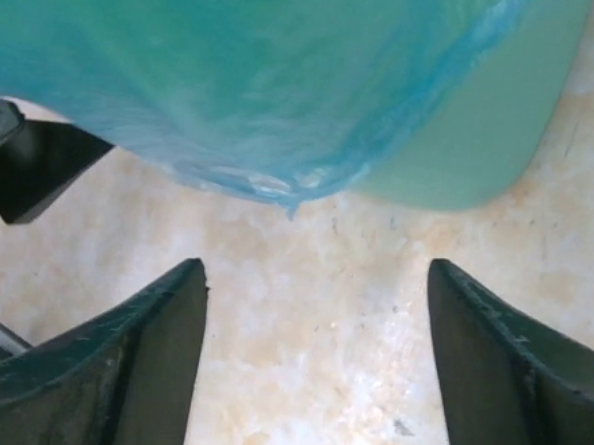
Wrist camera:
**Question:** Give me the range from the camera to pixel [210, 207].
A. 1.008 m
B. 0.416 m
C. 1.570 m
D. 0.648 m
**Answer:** B

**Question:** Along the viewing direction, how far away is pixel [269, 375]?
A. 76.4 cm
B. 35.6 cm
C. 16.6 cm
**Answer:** B

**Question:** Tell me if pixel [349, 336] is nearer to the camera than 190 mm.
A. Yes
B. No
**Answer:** B

